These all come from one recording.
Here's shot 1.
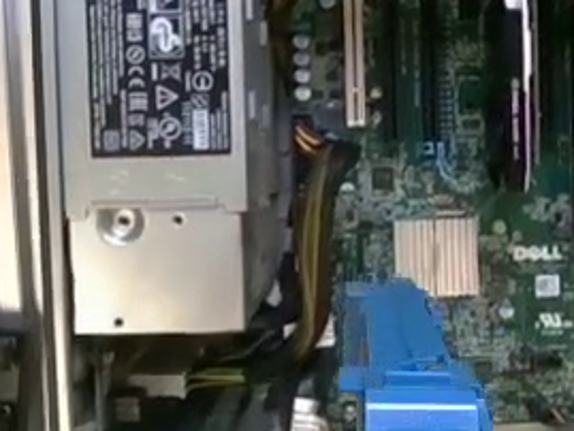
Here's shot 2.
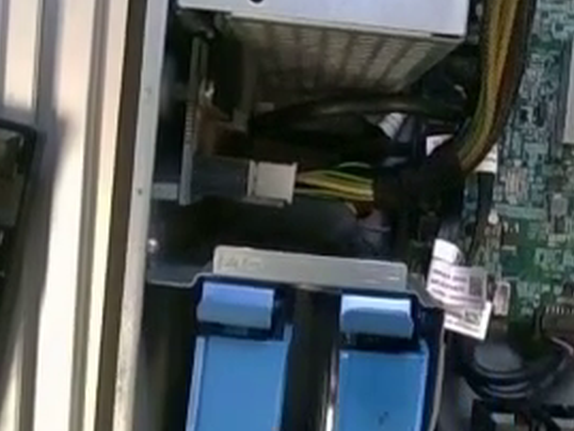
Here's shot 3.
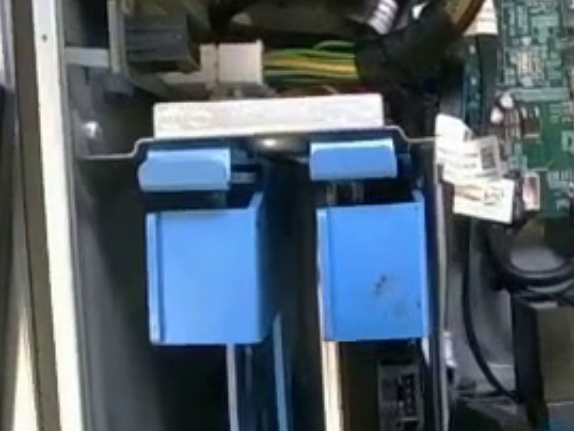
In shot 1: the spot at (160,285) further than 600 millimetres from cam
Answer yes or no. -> No.
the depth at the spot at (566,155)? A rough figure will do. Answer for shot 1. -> Roughly 444 millimetres.
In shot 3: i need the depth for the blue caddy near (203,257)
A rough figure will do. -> Roughly 165 millimetres.
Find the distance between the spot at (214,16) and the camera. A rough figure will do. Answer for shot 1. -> Roughly 303 millimetres.
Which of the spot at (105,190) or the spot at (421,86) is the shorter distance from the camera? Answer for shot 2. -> The spot at (421,86).
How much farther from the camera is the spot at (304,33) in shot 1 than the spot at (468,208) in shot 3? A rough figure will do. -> 207 millimetres.
